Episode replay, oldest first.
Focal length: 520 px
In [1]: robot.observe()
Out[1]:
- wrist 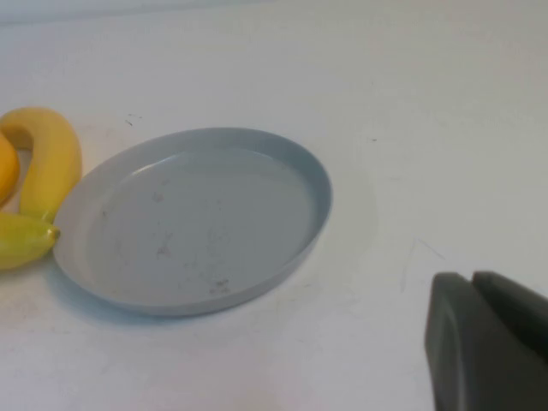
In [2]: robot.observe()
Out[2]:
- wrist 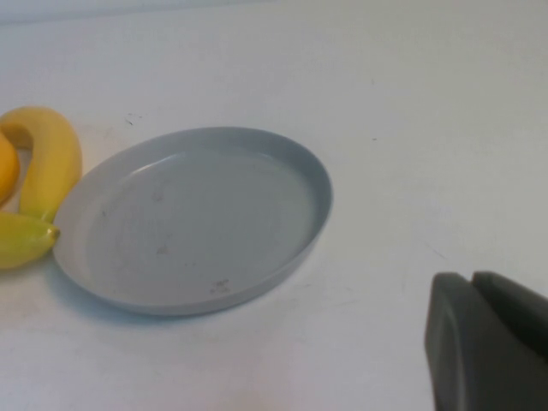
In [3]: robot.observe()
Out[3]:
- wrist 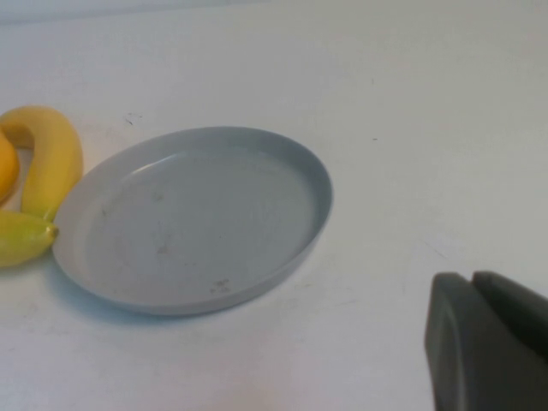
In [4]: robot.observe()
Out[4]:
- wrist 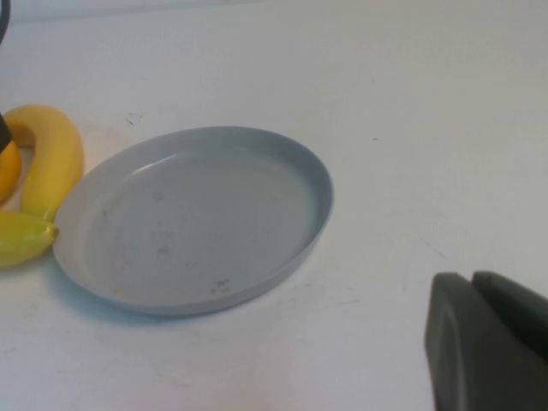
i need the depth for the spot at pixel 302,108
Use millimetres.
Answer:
477
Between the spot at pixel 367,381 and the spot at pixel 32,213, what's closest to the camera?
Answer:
spot at pixel 367,381
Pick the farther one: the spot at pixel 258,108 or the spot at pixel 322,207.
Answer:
spot at pixel 258,108
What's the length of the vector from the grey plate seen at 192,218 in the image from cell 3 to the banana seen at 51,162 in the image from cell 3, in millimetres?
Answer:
113
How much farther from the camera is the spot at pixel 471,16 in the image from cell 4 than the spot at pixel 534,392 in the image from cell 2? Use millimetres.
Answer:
533
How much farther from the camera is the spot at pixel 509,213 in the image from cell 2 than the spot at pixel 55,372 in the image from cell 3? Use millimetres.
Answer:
61
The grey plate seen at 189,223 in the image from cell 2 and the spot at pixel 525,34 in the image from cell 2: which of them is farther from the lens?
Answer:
spot at pixel 525,34 in the image from cell 2
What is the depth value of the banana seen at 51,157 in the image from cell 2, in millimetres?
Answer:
384
